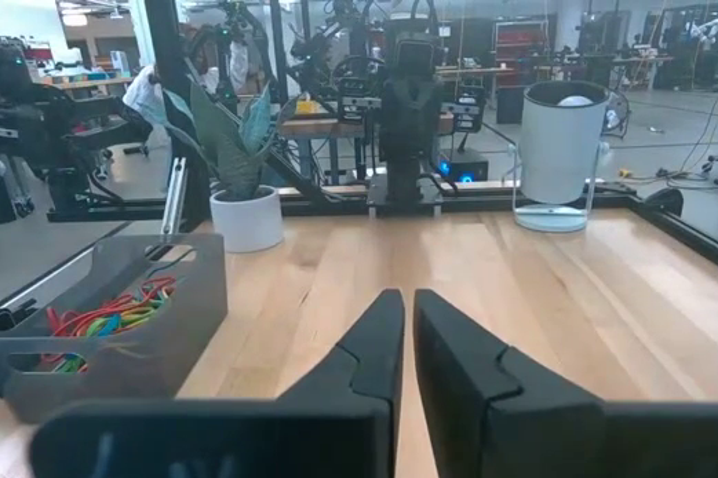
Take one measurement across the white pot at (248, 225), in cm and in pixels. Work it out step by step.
True size ~ 9.2 cm
Edge pixels: (213, 224), (280, 215)
Size in pixels = sqrt((280 - 213)**2 + (224 - 215)**2) = 68 px
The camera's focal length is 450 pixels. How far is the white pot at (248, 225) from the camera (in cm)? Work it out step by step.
Depth = focal length * true size / size in pixels = 450 * 9.2 / 68 = 60.9 cm
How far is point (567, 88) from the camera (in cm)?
63.0
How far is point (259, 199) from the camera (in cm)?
60.6
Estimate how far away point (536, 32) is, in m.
3.616
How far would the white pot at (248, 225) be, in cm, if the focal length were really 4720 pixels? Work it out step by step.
Depth = focal length * true size / size in pixels = 4720 * 9.2 / 68 = 638.6 cm
